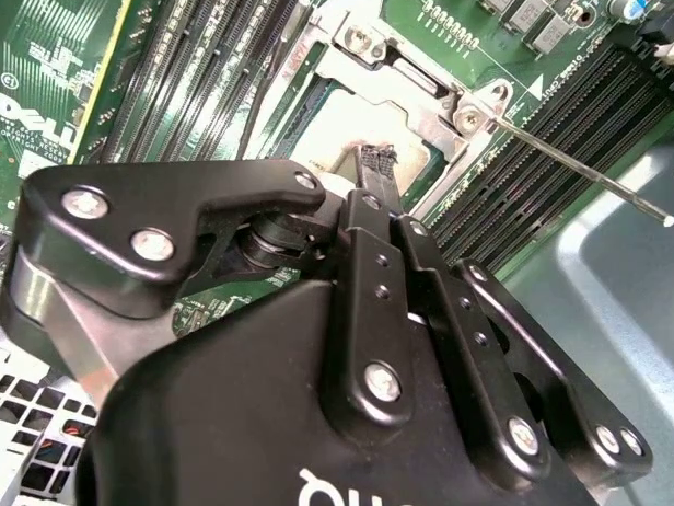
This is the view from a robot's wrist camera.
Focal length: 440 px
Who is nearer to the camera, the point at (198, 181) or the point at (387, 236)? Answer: That would be the point at (198, 181).
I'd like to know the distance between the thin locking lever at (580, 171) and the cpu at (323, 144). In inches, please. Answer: Roughly 3.1 in.
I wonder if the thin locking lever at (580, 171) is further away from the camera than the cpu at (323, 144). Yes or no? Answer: No.
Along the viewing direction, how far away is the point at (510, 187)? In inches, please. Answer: I'd say 6.6 in.
